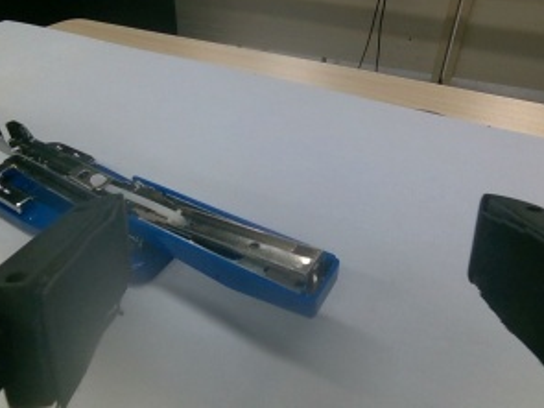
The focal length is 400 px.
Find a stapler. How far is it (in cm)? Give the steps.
Pixel: (177, 233)
Opposite edges: (134, 272), (169, 190)
Apparent size = √((169 − 134)² + (272 − 190)²) = 89 px
True size ≈ 4.1 cm
Depth = focal length × true size ÷ apparent size = 400 × 4.1 ÷ 89 = 18.4 cm
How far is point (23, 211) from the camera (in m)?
0.215
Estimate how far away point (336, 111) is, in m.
0.313
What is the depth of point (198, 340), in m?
0.167
